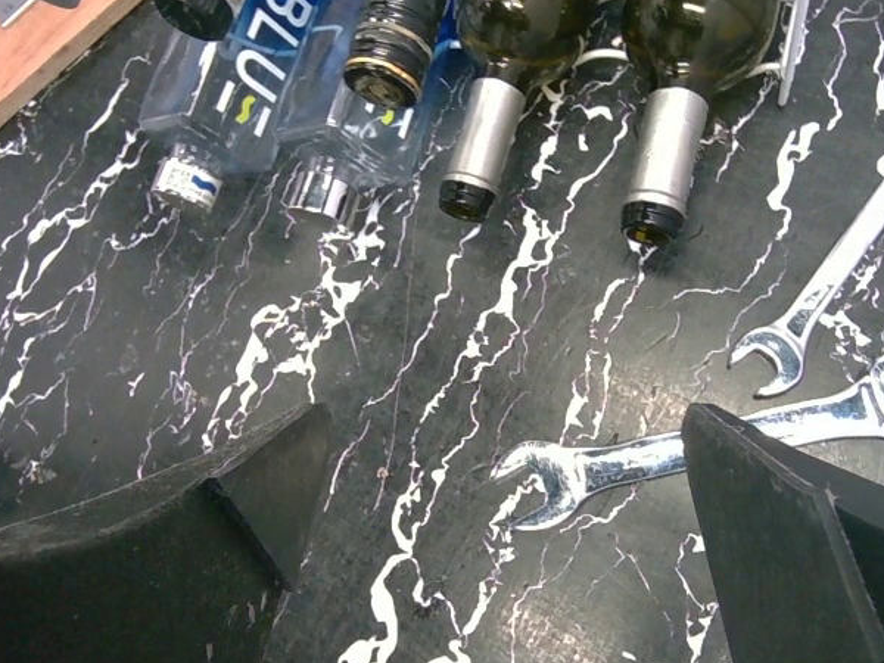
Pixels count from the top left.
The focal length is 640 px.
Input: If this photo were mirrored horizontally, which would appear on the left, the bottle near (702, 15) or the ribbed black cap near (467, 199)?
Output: the bottle
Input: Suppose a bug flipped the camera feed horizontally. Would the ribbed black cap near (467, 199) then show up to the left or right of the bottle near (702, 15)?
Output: right
